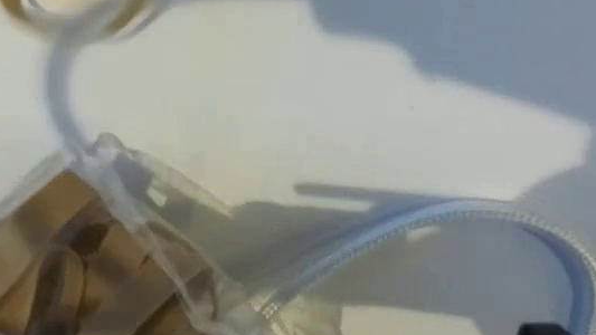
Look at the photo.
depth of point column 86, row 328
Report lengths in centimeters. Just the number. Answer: 20.2
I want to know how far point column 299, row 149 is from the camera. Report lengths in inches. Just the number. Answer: 10.4
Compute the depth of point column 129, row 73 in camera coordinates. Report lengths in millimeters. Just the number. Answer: 250
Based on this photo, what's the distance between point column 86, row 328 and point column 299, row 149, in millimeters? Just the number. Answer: 95
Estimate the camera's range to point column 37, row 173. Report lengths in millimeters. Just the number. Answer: 267
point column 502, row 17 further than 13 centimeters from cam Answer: Yes.
